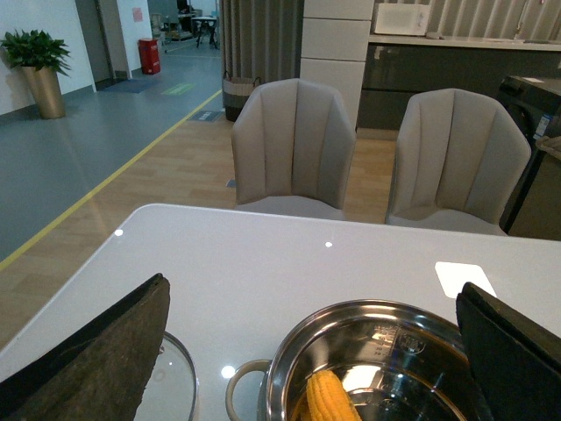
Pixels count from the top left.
Can you measure point (415,268) to the pot at (368,324)?
33.2 centimeters
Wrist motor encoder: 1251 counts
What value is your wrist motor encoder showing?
My wrist motor encoder reads 1251 counts.
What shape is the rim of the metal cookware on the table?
Round.
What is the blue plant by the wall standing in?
The plant is green, in a tan planter.
What's the camera's distance to the pot at (368,324)?
38.1 centimeters
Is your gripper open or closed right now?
It's open.
